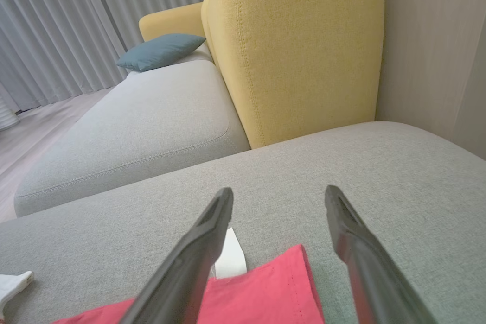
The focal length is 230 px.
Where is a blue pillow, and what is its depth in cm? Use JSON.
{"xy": [155, 54], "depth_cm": 134.1}
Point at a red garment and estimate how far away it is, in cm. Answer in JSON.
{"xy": [270, 295], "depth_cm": 17.0}
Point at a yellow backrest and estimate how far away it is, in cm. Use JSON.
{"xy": [295, 40], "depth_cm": 39.4}
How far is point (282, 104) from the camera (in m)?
0.455
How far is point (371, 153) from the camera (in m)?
0.321
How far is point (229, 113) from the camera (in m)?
0.645
